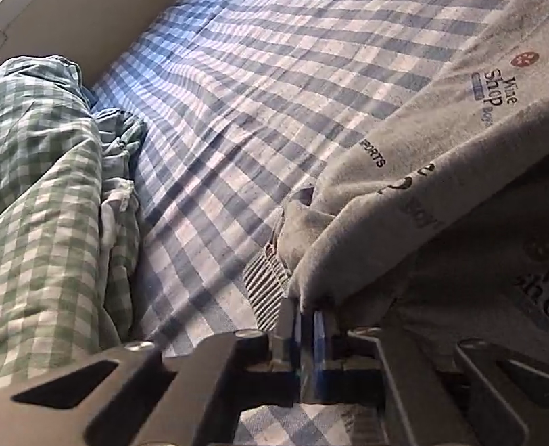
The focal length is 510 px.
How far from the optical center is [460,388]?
0.276 ft

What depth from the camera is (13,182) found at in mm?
425

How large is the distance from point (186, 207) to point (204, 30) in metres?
0.42

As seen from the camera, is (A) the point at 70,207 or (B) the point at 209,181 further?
(B) the point at 209,181

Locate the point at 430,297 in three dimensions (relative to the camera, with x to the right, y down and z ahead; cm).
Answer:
(6.1, 3.0, 18.9)

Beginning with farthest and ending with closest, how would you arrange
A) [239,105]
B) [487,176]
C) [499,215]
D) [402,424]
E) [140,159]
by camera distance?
[140,159]
[239,105]
[499,215]
[487,176]
[402,424]

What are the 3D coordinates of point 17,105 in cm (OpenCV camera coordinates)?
(-28.5, -12.4, 49.0)

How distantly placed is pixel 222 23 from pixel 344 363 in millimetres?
689

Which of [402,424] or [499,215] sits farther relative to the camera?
[499,215]

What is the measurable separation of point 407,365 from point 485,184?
72 millimetres

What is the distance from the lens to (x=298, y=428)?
23.2 centimetres

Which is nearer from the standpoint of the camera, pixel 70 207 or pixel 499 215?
pixel 499 215

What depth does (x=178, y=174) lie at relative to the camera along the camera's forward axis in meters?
0.48

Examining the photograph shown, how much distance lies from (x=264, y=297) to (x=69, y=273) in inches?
5.10

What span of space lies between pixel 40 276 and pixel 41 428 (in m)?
0.26

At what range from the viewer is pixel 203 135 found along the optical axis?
0.48 meters

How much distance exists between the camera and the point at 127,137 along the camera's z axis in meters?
0.61

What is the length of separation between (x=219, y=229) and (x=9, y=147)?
0.811 feet

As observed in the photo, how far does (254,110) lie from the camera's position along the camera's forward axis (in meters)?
0.45

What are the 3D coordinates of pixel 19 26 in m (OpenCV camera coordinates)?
(-0.544, -0.401, 0.902)

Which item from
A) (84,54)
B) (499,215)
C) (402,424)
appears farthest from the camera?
(84,54)

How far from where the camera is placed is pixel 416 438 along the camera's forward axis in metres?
0.07

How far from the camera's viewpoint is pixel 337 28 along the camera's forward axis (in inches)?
18.13
